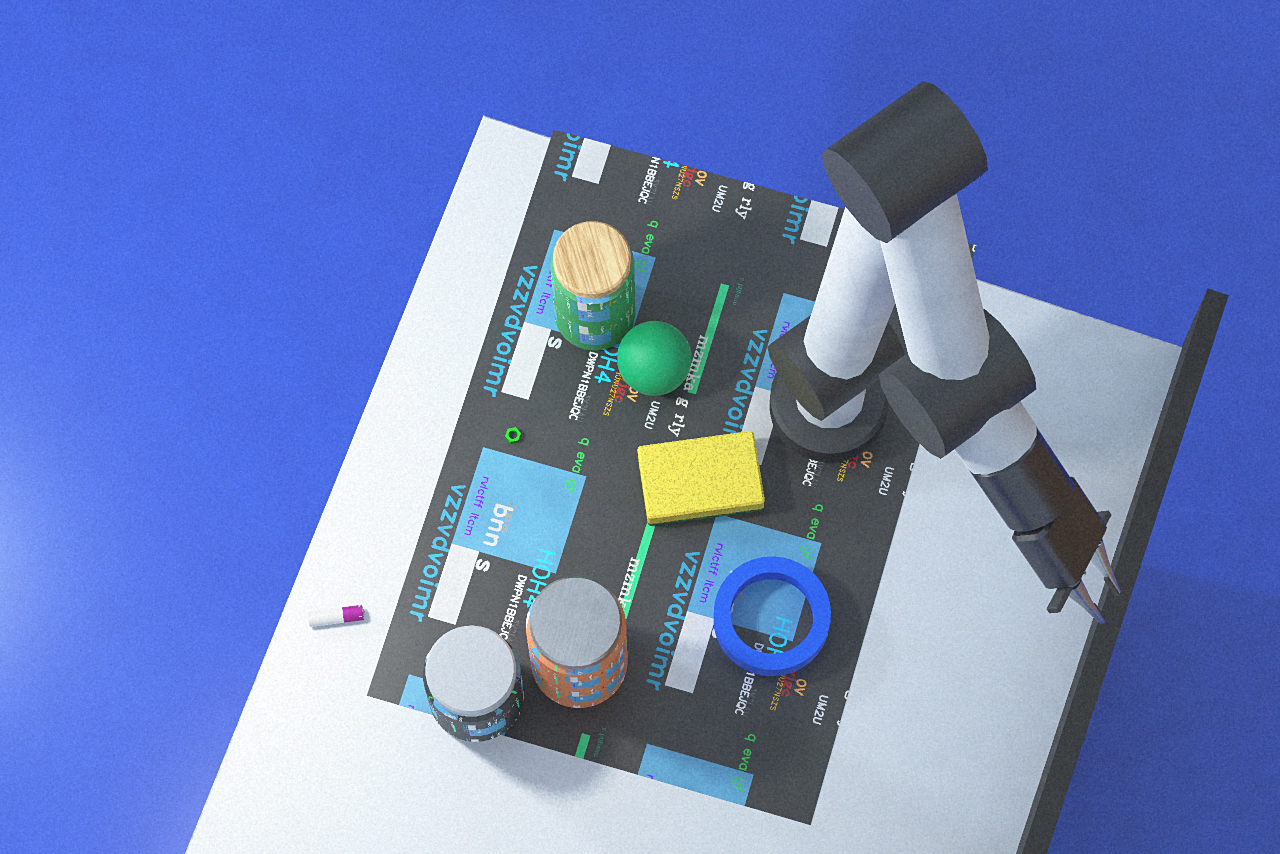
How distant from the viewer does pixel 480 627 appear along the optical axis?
9.746ft

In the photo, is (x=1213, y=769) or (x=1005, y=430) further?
(x=1213, y=769)

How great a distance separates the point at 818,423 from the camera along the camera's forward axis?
3.09 m

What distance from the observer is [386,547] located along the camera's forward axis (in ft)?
10.18

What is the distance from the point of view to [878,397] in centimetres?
310.7

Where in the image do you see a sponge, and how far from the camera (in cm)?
(701, 478), 309.2 cm

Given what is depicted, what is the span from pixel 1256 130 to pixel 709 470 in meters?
1.22

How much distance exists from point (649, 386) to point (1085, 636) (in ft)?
1.50

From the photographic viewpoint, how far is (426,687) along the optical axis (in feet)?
9.75

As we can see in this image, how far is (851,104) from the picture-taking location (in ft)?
13.29

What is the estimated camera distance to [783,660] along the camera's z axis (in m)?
3.04

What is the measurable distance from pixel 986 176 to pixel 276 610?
98.3cm

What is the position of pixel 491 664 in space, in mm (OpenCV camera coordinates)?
(-130, 208, 2960)

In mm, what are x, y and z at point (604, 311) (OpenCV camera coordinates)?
(-32, -104, 3055)

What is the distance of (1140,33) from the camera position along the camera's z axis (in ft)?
13.37

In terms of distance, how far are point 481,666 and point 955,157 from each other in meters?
0.74

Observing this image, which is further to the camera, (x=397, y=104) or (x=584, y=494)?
(x=397, y=104)

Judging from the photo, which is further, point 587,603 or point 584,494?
point 584,494
